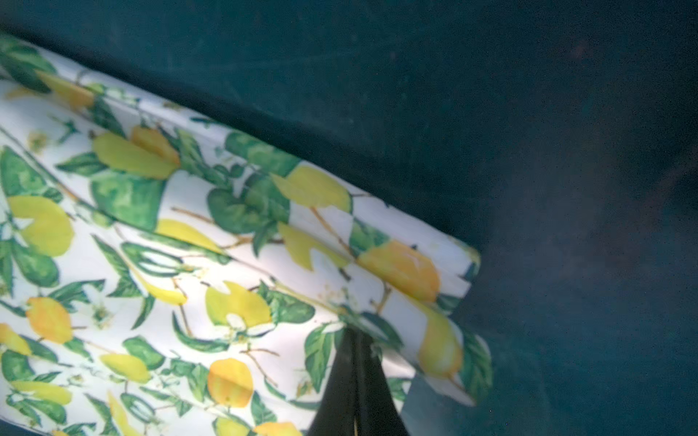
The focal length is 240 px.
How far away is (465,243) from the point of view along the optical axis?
75 mm

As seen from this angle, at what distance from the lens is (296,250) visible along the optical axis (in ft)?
0.269

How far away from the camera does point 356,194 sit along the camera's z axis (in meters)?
0.077

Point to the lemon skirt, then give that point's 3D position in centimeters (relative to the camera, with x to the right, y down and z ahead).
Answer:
(189, 263), at (-6.1, 1.9, 9.5)

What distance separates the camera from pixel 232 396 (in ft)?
0.391

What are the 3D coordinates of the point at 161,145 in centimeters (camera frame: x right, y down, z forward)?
(-6.4, -2.1, 8.4)

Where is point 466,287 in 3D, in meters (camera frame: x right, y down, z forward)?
(0.038, 0.023, 0.079)

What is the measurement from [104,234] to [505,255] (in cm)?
14.5

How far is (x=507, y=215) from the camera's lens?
0.069m

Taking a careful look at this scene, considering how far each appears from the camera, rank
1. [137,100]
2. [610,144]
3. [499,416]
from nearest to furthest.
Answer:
[610,144] < [137,100] < [499,416]

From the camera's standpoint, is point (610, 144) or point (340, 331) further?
point (340, 331)

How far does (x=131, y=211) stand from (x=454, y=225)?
108mm

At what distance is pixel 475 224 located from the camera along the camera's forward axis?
0.072 metres

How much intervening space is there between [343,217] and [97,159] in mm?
88

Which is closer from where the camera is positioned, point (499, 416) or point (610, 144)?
point (610, 144)

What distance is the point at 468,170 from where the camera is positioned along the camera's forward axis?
6.7 centimetres

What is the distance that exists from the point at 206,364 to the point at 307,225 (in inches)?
3.44

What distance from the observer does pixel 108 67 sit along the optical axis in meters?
0.075
